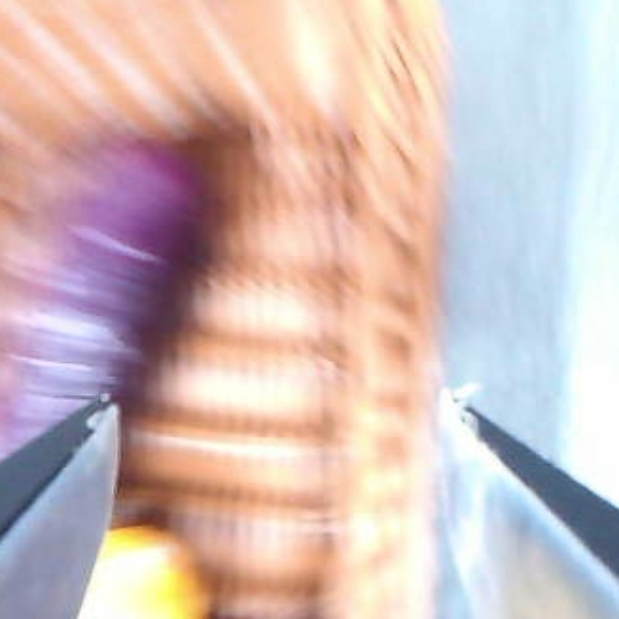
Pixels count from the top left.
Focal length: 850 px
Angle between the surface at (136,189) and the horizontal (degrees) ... 16
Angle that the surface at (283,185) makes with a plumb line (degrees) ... 87
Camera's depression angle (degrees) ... 69
